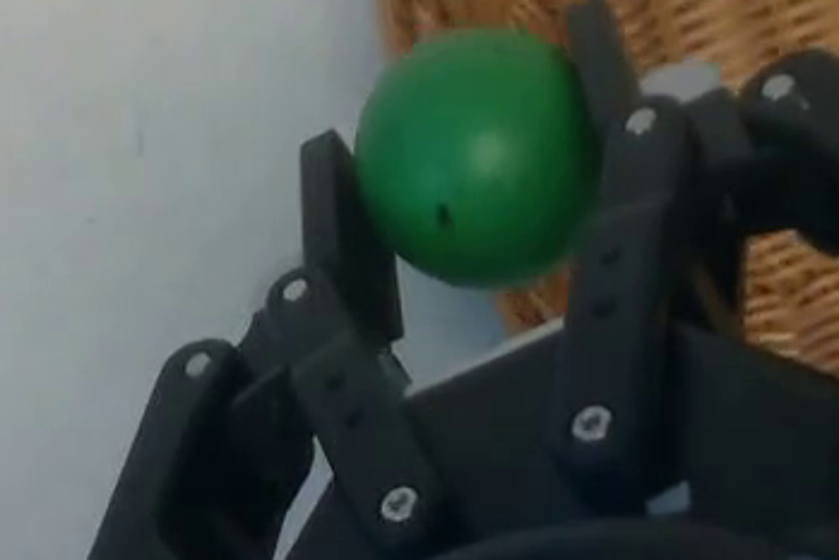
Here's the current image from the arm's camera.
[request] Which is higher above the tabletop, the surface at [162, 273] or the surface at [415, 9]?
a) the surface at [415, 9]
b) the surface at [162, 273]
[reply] a) the surface at [415, 9]
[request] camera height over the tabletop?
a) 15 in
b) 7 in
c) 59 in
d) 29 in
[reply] a) 15 in
